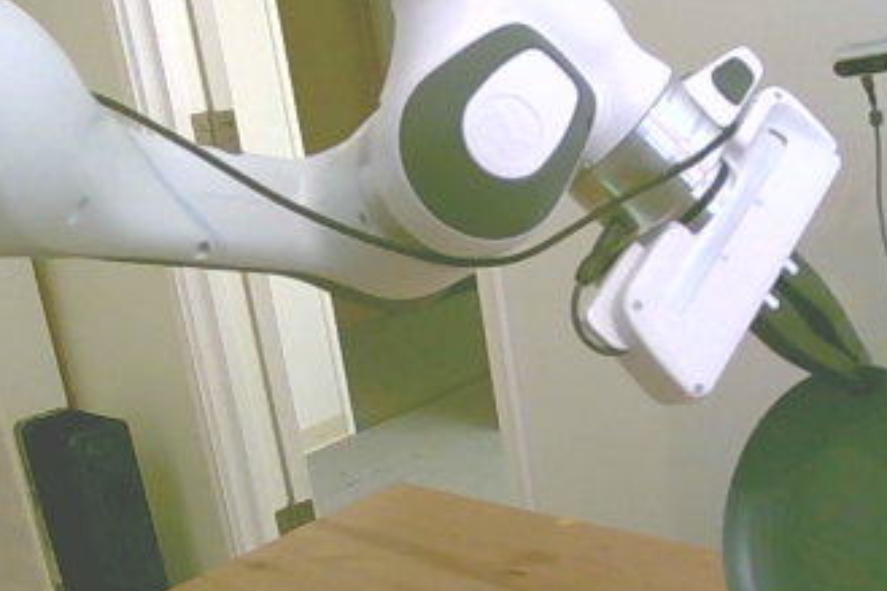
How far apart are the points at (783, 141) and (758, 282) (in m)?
0.088
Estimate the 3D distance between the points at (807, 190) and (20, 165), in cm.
41.1
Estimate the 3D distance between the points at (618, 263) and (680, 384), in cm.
7.2
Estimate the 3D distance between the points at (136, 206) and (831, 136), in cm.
38.8
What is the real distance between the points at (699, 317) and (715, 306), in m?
0.013
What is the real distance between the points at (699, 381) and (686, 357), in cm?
1.5
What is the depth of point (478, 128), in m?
0.475
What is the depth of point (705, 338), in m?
0.566
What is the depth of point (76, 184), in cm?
43.0
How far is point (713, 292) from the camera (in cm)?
57.3
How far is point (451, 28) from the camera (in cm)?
50.0
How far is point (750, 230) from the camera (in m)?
0.593
